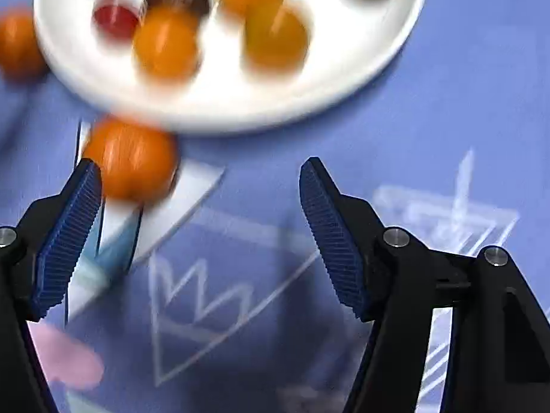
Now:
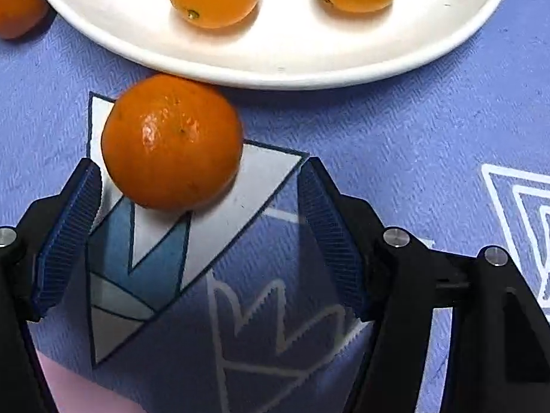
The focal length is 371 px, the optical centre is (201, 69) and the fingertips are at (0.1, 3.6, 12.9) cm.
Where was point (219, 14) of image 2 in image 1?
[164, 69]
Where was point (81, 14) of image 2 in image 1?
[71, 62]
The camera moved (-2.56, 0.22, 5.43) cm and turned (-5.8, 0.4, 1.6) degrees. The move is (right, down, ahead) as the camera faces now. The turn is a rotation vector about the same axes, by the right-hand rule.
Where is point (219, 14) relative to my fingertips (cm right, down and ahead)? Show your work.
In image 1: (164, 69)
Lens distortion: small
Corrected for the turn = (164, 69) rotated by (5.8, -0.4, -1.6) degrees = (161, 32)
Disparity in x = 161 − 219 = -58 px
Pixels from centre = 161 − 201 = -40 px
Depth = (focal length × move right − pixels from centre × move ahead) / disparity = (371 × (-2.56) − (-40) × 5.43) / (-58) = (-949.76 − (-217.2)) / (-58) = -732.56 / (-58) = 12.6 cm
Right of the camera = (x − centre x) × depth / focal length = (219 − 201) × 12.6 / 371 = 0.6 cm
Down from the camera = (y − centre y) × depth / focal length = (14 − 69) × 12.6 / 371 = -1.9 cm
Offset = (right, down, depth) − fingertips = (0.6, -1.9, 12.6) − (0.1, 3.6, 12.9) = (0.5, -5.5, -0.3) cm
Between the fingers? no
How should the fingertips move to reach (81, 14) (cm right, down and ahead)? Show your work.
In image 1: (71, 62)
Lens distortion: too large to triangulate
Depth ≈ 12.8 cm
Right of the camera ≈ -4.4 cm
Down from the camera ≈ -2.0 cm
Offset = (right, down, depth) − fingertips = (-4.4, -2.0, 12.8) − (0.1, 3.6, 12.9) = (-4.5, -5.6, -0.1) cm
Between the fingers? no
